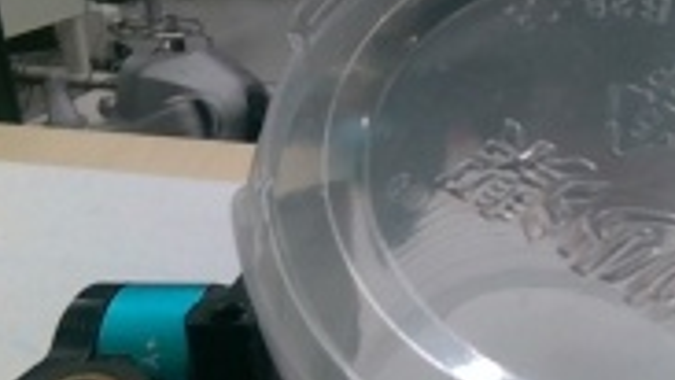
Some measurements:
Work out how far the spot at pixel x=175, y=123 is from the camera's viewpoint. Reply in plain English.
Somewhere near 1.97 meters.
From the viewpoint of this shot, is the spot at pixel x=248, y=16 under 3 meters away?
Nope.
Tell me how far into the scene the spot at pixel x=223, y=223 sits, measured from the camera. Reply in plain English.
About 0.51 meters from the camera.
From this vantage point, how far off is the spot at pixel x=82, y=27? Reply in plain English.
I'd estimate 2.81 meters.
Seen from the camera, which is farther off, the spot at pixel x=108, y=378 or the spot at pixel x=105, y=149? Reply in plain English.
The spot at pixel x=105, y=149 is further.
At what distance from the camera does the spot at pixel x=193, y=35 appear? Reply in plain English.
I'd estimate 3.06 meters.
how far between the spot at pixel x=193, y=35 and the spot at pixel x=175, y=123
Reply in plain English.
It's about 1.16 meters.
